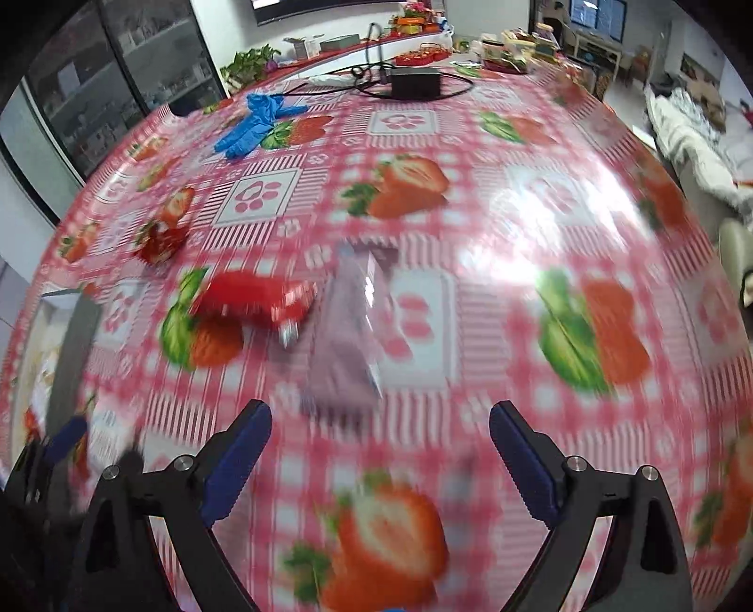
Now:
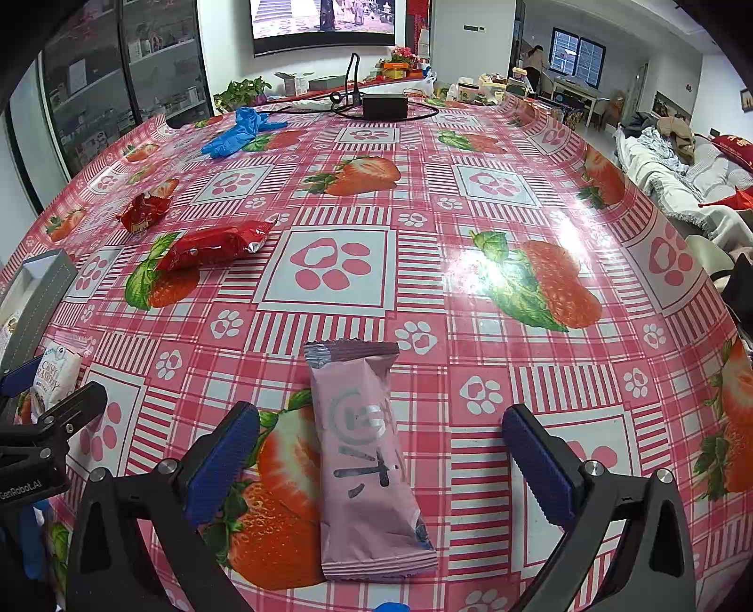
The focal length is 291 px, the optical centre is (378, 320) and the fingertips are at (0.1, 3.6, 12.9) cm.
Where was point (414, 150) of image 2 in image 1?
[458, 145]
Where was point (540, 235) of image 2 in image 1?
[601, 271]
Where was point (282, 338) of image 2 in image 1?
[348, 420]
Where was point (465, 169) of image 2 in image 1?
[517, 172]
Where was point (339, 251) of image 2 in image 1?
[395, 306]
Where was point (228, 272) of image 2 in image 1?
[274, 331]
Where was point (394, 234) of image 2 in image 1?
[452, 280]
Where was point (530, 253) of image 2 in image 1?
[590, 297]
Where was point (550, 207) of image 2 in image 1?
[609, 228]
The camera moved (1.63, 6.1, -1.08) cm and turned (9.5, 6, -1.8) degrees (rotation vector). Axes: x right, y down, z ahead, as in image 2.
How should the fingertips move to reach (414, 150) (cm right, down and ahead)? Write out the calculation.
Same point in image 1: (458, 145)
Lens distortion: noticeable, but triangulation still works here
Corrected for the turn = (458, 145) rotated by (-9.5, -6, 1.8) degrees = (425, 210)
Disparity in y = 210 - 150 = 60 px
Pixels from centre = 210 - 320 = -110 px
Depth = (focal length · move down - pixels from centre · move ahead) / disparity = (291 · 6.1 - (-110) · (-1.08)) / 60 = (1775.1 - 118.8) / 60 = 1656.3 / 60 = 27.6 cm
Right of the camera ≈ 3.9 cm
Down from the camera ≈ -18.5 cm
From the fingertips = (right, down, depth) - fingertips = (3.9, -18.5, 27.6) - (0.1, 3.6, 12.9) = (3.8, -22.1, 14.7) cm
Between the fingers? no
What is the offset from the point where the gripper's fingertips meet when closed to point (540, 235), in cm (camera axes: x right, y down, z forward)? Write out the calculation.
Same point in image 1: (601, 271)
Lens distortion: noticeable, but triangulation still works here
Corrected for the turn = (601, 271) rotated by (-9.5, -6, 1.8) degrees = (554, 327)
Disparity in y = 327 - 235 = 92 px
Pixels from centre = 327 - 320 = 7 px
Depth = (focal length · move down - pixels from centre · move ahead) / disparity = (291 · 6.1 - 7 · (-1.08)) / 92 = (1775.1 - (-7.56)) / 92 = 1782.66 / 92 = 19.4 cm
Right of the camera ≈ 12.6 cm
Down from the camera ≈ -6.7 cm
From the fingertips = (right, down, depth) - fingertips = (12.6, -6.7, 19.4) - (0.1, 3.6, 12.9) = (12.5, -10.3, 6.5) cm
Between the fingers? no
